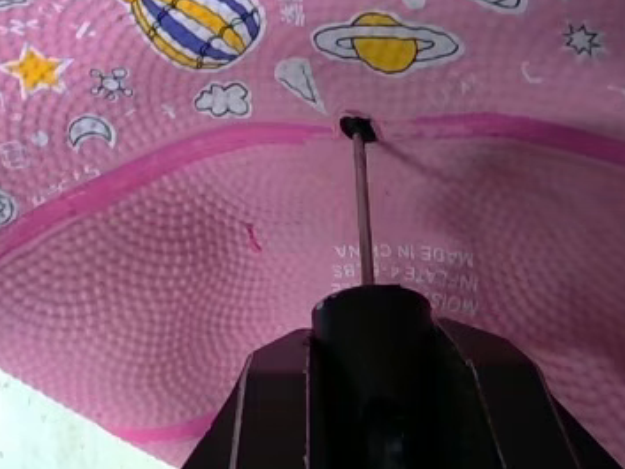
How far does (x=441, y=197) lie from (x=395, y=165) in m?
0.010

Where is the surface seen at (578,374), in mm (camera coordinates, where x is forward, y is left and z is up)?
(105, -41, -21)

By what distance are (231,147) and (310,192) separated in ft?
0.055

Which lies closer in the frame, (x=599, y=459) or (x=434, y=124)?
(x=599, y=459)

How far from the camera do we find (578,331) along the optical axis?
10.7cm

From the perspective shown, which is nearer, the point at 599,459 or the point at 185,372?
the point at 599,459

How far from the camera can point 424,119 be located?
119 mm

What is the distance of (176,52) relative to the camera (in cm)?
12.3

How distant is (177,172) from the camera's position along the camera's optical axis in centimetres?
13.2

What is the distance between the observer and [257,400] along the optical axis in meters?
0.074

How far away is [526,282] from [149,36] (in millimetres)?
75

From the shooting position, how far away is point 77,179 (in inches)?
4.96

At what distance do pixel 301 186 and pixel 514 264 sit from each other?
41 mm

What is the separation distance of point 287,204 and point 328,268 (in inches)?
0.56

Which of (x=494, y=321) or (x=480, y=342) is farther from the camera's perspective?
(x=494, y=321)

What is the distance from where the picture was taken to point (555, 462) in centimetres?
6.4

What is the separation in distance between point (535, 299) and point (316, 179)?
0.045 metres

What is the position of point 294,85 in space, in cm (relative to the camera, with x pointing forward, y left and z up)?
(12.2, 0.3, 2.5)

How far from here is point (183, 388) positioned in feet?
0.422

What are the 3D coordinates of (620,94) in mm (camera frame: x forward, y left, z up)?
(98, -43, 19)

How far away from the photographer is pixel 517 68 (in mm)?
107
